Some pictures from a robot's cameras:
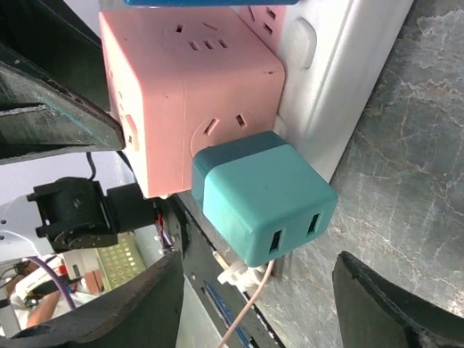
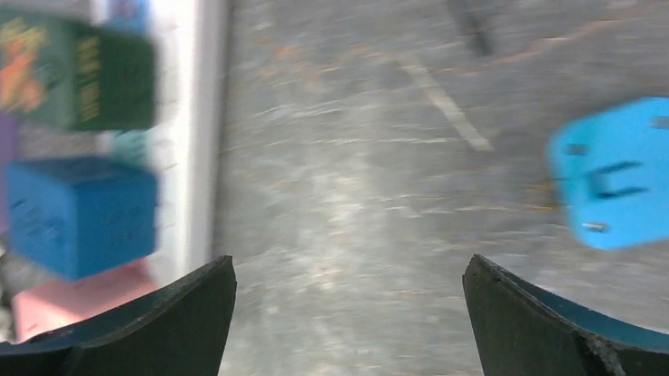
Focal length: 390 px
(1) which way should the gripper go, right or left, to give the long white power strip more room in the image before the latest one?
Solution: left
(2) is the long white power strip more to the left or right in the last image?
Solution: left
